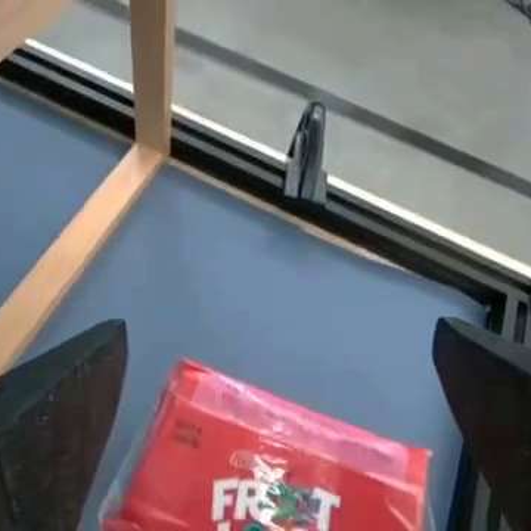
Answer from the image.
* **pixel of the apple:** not found
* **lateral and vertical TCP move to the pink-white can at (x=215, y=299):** no pink-white can in this image
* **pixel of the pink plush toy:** pink plush toy not visible
